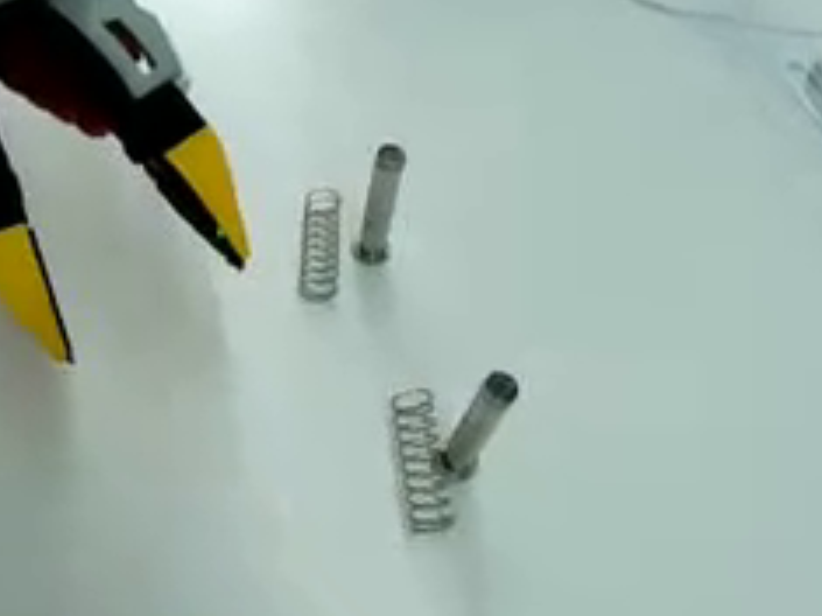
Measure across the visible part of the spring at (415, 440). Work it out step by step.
Physical size ≈ 5.5 cm
Opposite edges: (406, 389), (431, 531)
Size in pixels = √((431 - 406)² + (531 - 389)²) = 144 px
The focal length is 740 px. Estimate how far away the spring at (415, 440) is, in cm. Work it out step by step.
Depth = focal length · physical size / size in pixels = 740 · 5.5 / 144 = 28.3 cm
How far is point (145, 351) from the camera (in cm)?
27.9
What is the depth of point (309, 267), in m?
0.305
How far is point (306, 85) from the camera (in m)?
0.372
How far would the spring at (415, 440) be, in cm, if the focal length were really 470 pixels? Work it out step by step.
Depth = focal length · physical size / size in pixels = 470 · 5.5 / 144 = 18.0 cm
